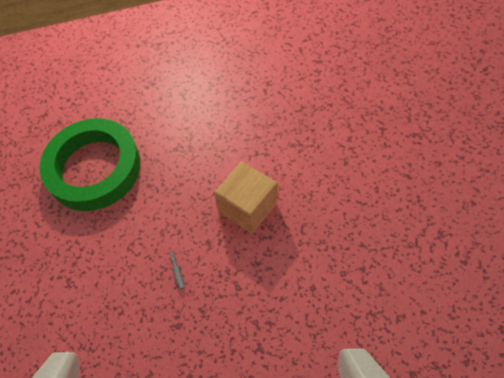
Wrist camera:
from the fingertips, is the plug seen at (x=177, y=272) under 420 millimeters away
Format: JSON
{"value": true}

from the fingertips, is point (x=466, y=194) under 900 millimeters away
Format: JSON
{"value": true}

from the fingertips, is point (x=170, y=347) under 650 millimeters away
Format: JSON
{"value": true}

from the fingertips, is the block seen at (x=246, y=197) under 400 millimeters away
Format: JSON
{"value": true}

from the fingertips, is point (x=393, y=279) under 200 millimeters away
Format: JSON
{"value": false}

